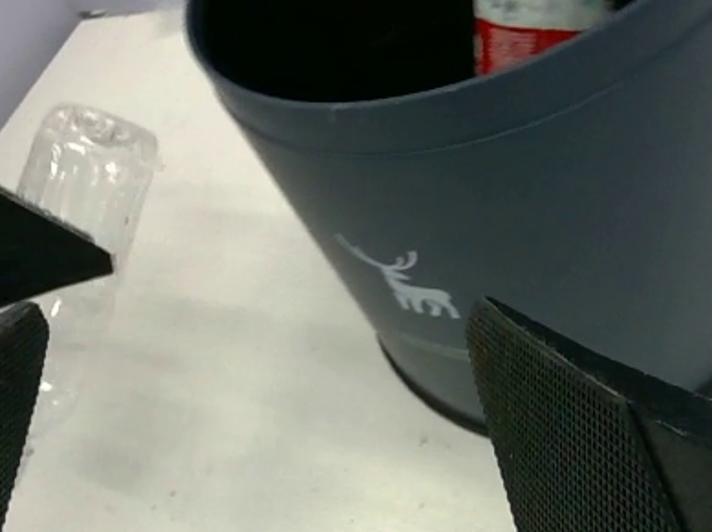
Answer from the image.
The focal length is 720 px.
the white deer logo located at (418, 300) depth along approach from the jaw tips: 8.6 centimetres
the white deer logo located at (418, 300) left or right of hand: right
